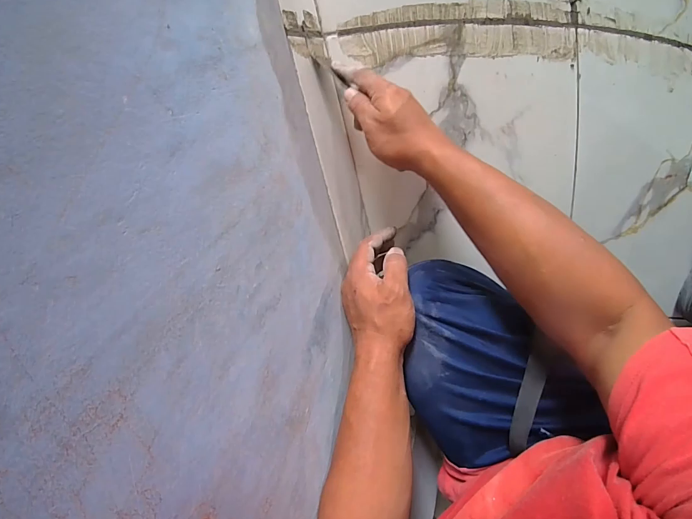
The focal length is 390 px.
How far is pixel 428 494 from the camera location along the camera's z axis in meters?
0.517

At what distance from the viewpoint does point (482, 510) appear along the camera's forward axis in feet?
0.692

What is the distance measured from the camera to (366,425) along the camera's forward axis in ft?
1.095

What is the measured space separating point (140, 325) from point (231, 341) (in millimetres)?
78

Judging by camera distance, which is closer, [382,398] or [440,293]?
[382,398]

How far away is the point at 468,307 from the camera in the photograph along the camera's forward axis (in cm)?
37.4

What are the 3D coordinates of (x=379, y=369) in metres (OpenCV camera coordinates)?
(0.031, 0.104, 0.352)

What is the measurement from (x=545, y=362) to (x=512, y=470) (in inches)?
5.63

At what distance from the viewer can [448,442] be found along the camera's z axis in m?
0.404

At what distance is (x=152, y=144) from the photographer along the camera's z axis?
0.189 metres

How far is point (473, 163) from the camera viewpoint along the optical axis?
1.055 feet

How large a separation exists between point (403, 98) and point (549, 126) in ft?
0.600

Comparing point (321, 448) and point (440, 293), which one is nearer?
point (321, 448)

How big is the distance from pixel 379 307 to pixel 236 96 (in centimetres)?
22.7

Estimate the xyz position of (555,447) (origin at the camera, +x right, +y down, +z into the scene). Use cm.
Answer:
(17.0, 15.3, 25.4)

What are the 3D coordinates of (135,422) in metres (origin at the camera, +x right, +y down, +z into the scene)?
(-0.109, 0.079, 0.161)

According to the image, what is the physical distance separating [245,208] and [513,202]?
0.697 feet

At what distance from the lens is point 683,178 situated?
13.46 inches

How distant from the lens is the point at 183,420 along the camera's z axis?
0.636ft

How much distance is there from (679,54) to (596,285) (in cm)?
33.4
